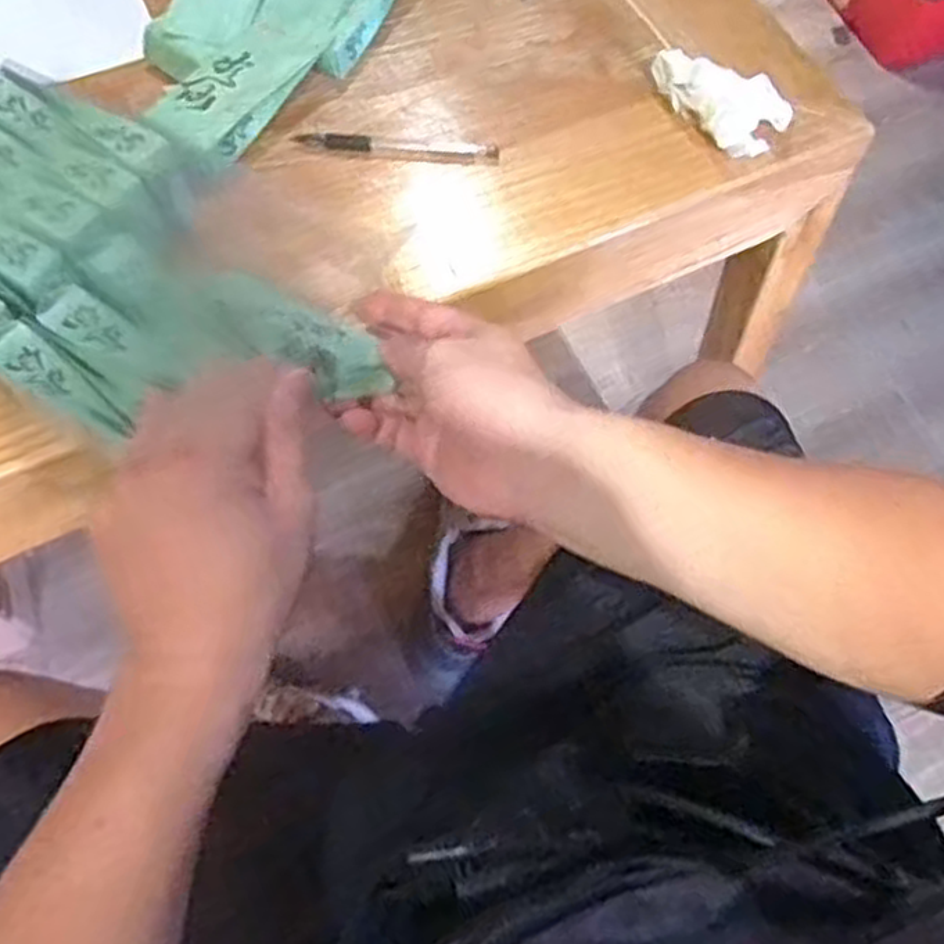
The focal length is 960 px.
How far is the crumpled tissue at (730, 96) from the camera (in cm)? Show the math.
Edge pixels: (655, 55), (768, 150)
Physical size ≈ 10.0 cm
Size in the image = sqrt((768 - 655)^2 + (150 - 55)^2) = 148 px
Depth = focal length * physical size / size in the image = 960 * 10.0 / 148 = 64.9 cm
